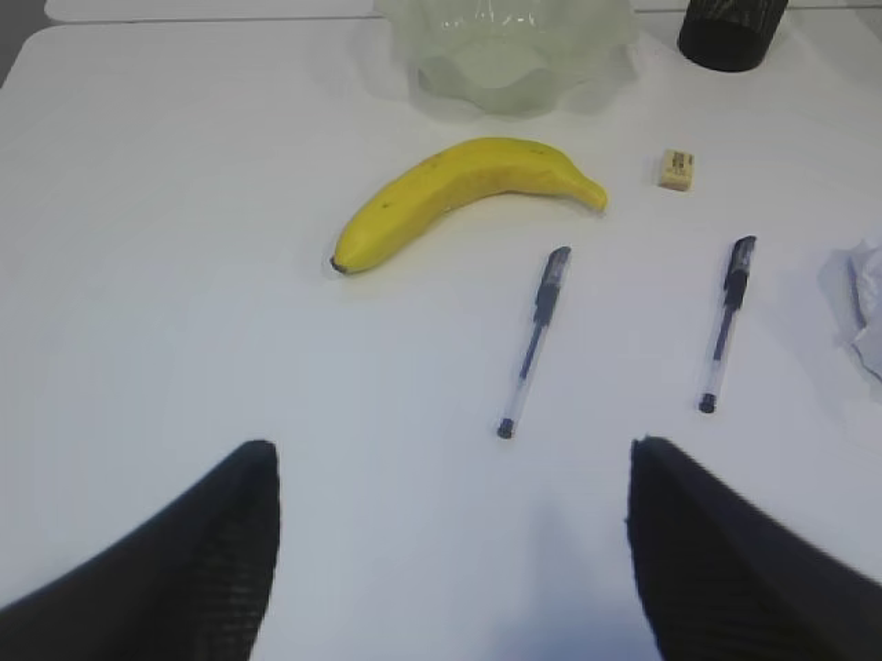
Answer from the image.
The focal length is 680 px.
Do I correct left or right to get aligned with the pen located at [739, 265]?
Looks like right.
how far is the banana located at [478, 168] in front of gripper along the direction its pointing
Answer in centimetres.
37.6cm.
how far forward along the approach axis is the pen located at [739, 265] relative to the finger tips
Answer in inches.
Roughly 13.4in.
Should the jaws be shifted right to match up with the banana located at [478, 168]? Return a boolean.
True
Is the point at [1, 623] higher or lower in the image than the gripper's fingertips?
The point at [1, 623] is lower in the image.
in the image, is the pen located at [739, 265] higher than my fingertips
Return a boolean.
True.
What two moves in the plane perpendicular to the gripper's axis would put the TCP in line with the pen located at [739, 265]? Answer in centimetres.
Move the gripper 19.6cm to the right and 6.5cm down.
